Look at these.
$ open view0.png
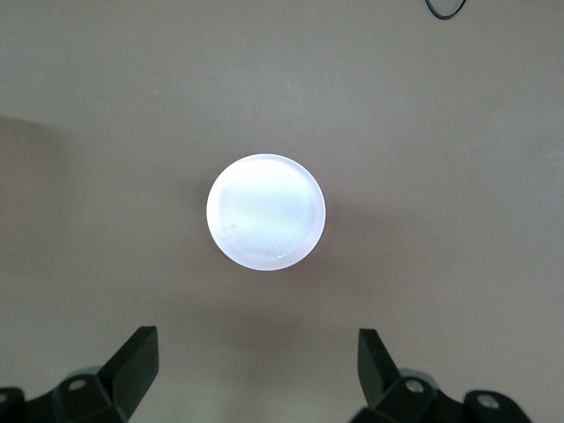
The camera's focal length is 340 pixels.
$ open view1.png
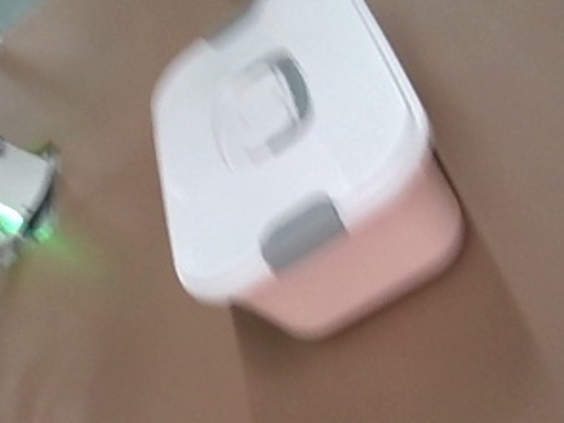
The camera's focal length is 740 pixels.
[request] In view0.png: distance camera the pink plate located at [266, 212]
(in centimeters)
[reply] 54.7
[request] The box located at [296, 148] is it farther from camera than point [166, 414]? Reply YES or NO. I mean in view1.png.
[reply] NO
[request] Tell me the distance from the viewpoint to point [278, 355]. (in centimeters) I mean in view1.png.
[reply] 69.9
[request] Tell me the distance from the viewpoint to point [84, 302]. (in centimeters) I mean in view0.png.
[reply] 58.6
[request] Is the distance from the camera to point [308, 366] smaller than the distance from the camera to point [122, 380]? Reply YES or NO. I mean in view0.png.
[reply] NO
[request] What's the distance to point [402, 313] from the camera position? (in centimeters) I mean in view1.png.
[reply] 64.6
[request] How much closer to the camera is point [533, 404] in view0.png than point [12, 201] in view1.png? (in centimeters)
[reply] 48.5
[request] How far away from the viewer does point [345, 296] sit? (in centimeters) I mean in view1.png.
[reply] 63.6
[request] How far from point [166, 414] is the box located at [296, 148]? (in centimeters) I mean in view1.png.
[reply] 32.0
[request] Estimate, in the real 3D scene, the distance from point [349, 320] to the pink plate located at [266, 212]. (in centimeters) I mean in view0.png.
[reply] 23.6
